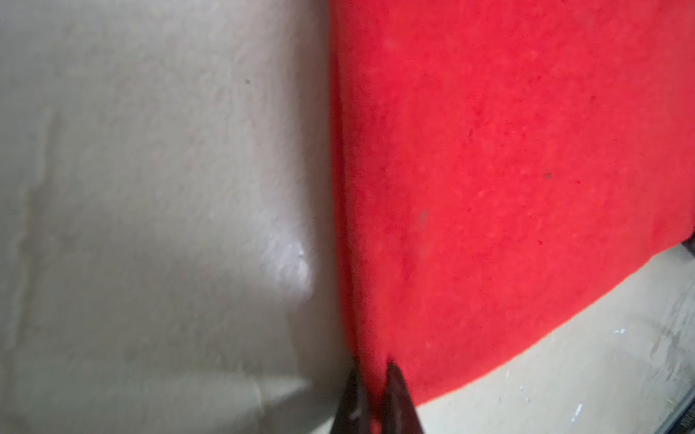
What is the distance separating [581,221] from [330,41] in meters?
0.111

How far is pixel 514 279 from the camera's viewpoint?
0.370 feet

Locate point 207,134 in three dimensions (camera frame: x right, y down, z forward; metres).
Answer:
(-0.026, -0.015, 0.065)

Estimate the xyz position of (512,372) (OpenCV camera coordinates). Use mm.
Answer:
(69, 60, 144)

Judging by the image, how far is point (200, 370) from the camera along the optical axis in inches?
3.12

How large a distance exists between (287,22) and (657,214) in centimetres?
19.3

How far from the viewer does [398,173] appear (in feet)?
0.259

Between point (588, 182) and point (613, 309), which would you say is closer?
point (588, 182)

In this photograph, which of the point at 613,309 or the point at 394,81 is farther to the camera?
the point at 613,309

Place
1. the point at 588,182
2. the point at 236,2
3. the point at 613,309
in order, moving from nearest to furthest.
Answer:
1. the point at 236,2
2. the point at 588,182
3. the point at 613,309

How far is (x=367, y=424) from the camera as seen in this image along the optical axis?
7.8cm

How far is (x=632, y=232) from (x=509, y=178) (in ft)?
0.340

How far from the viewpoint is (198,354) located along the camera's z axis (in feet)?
0.256

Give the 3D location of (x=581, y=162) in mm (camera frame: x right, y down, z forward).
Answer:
(80, -17, 110)

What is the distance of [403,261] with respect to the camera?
89 millimetres

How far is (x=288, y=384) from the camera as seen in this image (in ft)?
0.301

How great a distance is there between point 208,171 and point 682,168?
21.4cm

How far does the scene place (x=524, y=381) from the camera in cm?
15.2

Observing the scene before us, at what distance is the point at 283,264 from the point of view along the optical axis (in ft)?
0.265

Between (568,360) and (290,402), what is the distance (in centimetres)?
14.8

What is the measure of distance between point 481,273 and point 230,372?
0.236 ft

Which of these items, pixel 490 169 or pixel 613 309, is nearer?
pixel 490 169

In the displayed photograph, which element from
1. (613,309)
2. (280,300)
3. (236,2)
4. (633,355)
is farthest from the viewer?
(633,355)
